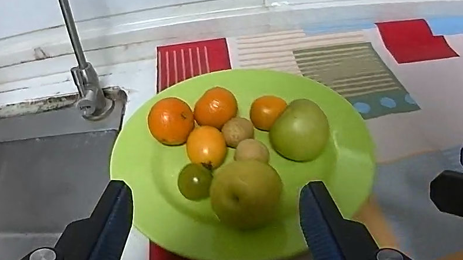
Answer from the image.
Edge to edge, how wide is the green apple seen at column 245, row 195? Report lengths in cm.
About 4.7 centimetres
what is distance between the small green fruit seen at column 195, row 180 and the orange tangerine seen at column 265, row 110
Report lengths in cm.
About 9.1 centimetres
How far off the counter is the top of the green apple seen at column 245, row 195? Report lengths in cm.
About 4.6 centimetres
